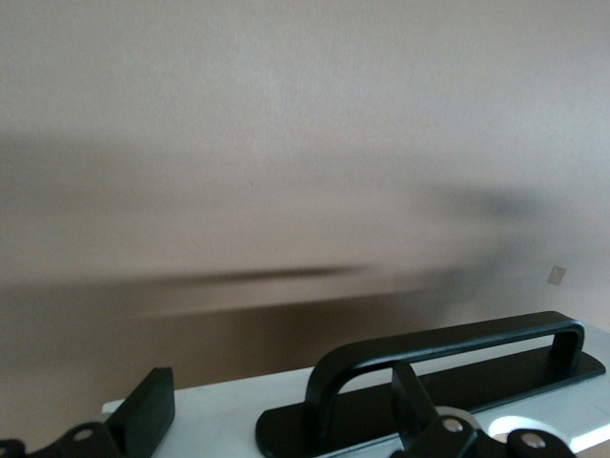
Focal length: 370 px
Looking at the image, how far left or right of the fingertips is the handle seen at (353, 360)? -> 2.9 cm to the right
